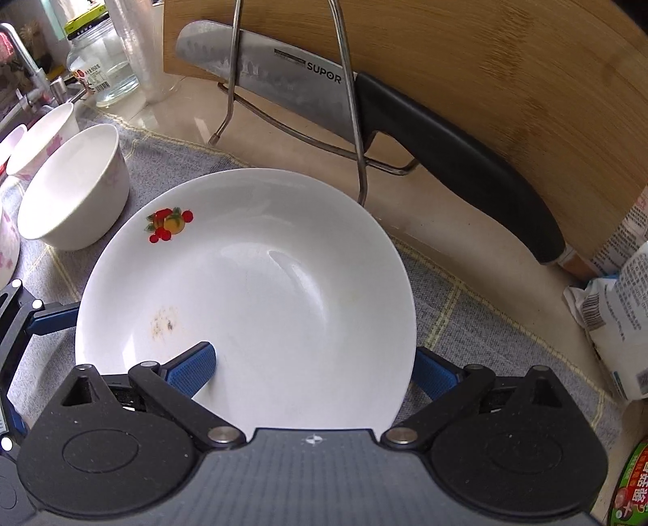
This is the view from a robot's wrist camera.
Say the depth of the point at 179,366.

The camera sees the point at 179,366 at a depth of 4.0in.

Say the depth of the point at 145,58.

The camera sees the point at 145,58 at a depth of 8.7in.

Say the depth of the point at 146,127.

The camera sees the point at 146,127 at a depth of 9.8in.

